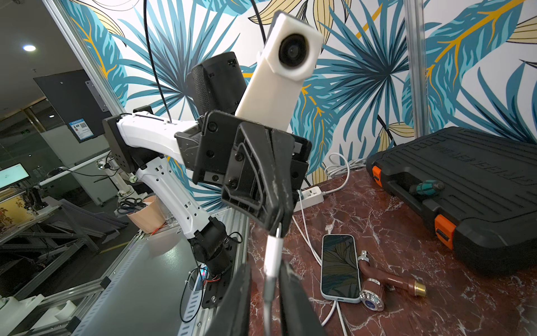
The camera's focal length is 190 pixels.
To pick up the phone at pixel column 340, row 272, how wide is it across? A rough figure will do.
74 mm.

Check the length of the phone at pixel column 340, row 272. A rough figure will do.
145 mm.

So which is further, the white plug at pixel column 312, row 197 or the phone at pixel column 340, row 272?
The white plug.

